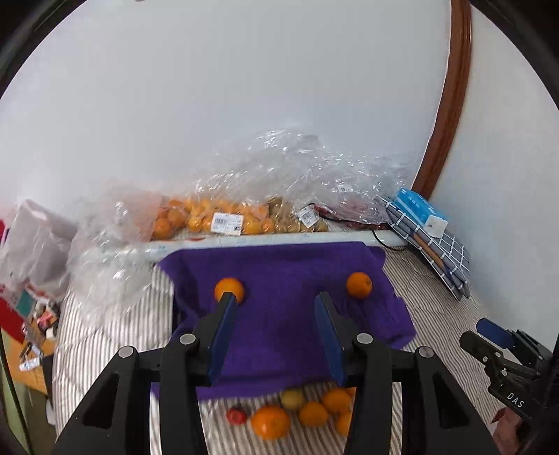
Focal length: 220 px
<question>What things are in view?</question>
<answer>There is a purple cloth, several orange and yellow fruits, a small red fruit, clear plastic bags, a blue and white box, a patterned tablecloth and black gripper arms.</answer>
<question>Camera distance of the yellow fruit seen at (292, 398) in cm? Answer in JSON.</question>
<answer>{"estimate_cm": 19.2}</answer>
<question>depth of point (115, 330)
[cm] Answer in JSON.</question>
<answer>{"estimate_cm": 22.3}</answer>
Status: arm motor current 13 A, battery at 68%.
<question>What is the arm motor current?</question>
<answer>The arm motor current is 13 A.</answer>
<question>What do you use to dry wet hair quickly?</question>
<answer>A hair dryer</answer>
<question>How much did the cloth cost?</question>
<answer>I can't tell the cloth's price from a photo.</answer>
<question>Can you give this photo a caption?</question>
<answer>Robot grippers reach over a table where fruit is scattered on and around a purple cloth.</answer>
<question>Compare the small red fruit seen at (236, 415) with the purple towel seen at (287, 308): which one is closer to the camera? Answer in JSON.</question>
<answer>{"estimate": "small red fruit"}</answer>
